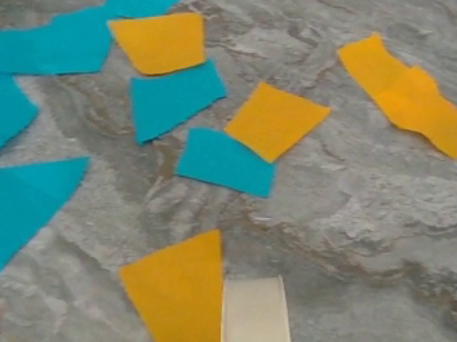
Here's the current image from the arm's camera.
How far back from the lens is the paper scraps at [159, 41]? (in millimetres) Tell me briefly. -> That's 349 millimeters.
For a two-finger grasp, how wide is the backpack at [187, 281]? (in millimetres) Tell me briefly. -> I can't answer that: there isn't a backpack in the photo.
